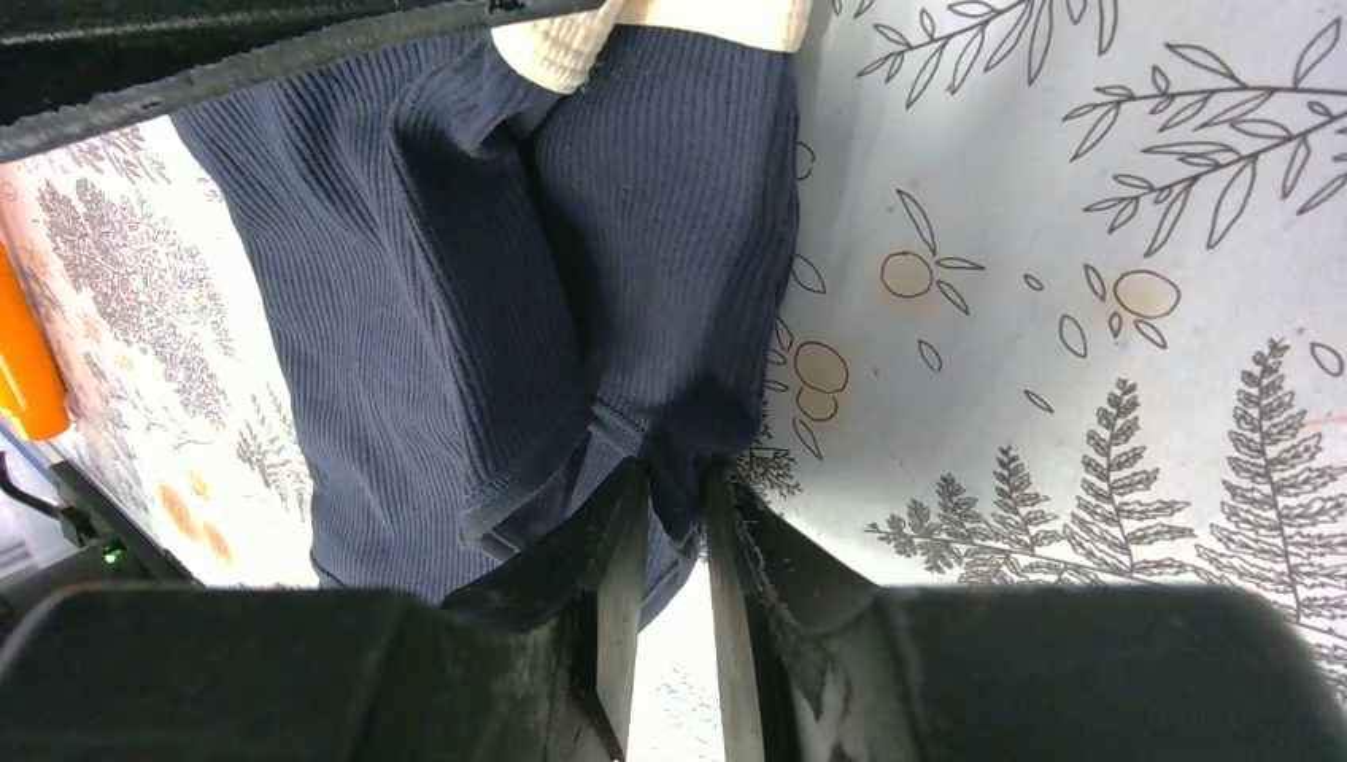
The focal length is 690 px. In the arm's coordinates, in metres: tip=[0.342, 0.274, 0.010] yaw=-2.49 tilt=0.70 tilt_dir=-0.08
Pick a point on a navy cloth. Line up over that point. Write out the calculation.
Navy cloth: at (521, 245)
Spot straight below the gripper: (676, 473)
Offset right in the image: about -0.029 m
Offset up in the image: about 0.047 m
Image right, in the arm's axes = (cos(yaw), sin(yaw)) = (cos(-2.49), sin(-2.49)) = (-0.795, -0.606)
Image up, in the arm's axes = (-sin(yaw), cos(yaw)) = (0.606, -0.795)
Move = offset right * image right + offset up * image up = -0.029 * (-0.795, -0.606) + 0.047 * (0.606, -0.795) = (0.052, -0.020) m
New position = tip + move = (0.342, 0.274) + (0.052, -0.020) = (0.394, 0.254) m
Distance to move = sqrt(0.052^2 + (-0.020)^2) = 0.056 m
Lined up before the move (within 0.02 m)? 0.056 >= 0.02, so no
